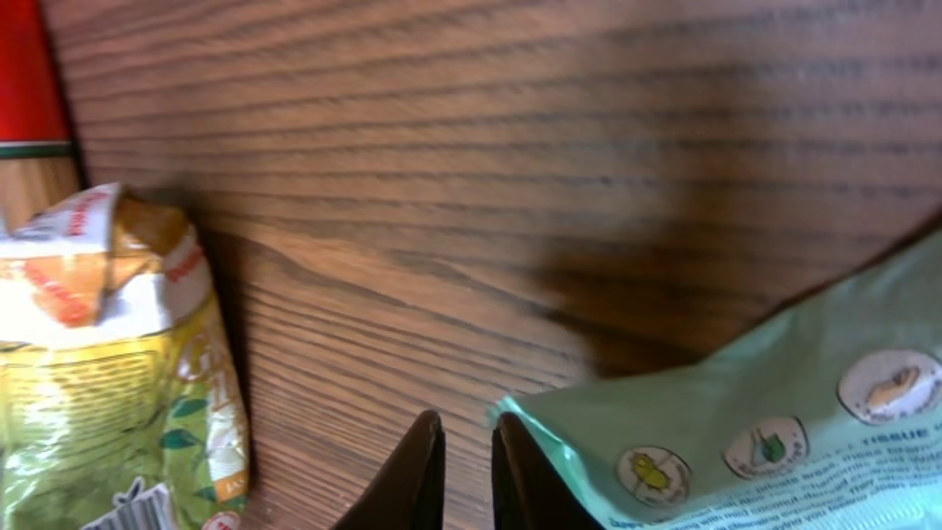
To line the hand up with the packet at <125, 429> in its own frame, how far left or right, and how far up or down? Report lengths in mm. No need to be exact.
99 millimetres to the left; 29 millimetres down
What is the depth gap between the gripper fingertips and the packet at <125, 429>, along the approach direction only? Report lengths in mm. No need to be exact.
around 32 millimetres
